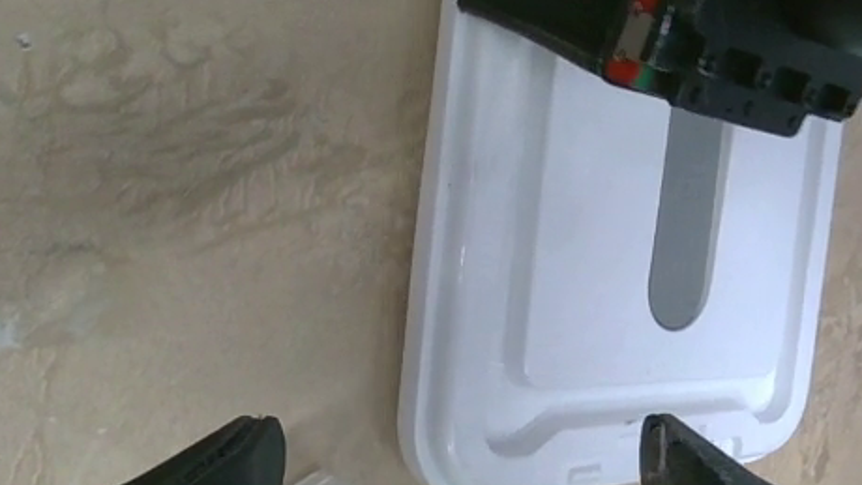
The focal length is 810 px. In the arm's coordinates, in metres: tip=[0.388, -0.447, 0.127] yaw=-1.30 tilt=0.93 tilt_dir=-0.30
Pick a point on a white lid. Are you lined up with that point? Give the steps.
White lid: pixel (546, 362)
Going straight down, the gripper lands at: (253, 353)
Error right in the picture ≈ 0.102 m
Error up in the picture ≈ -0.011 m
Picture right, in the arm's axes = (cos(yaw), sin(yaw)) = (cos(-1.30), sin(-1.30)) = (0.267, -0.964)
Picture up, in the arm's axes = (-sin(yaw), cos(yaw)) = (0.964, 0.267)
Move = error right × picture right + error up × picture up = 0.102 × (0.267, -0.964) + (-0.011) × (0.964, 0.267) = (0.017, -0.101) m
Target = tip + move = (0.388, -0.447) + (0.017, -0.101) = (0.405, -0.548) m
Length of the move = √(0.017² + (-0.101)²) = 0.102 m
Lined up (within 0.02 m)? 0.102 ≥ 0.02, so no
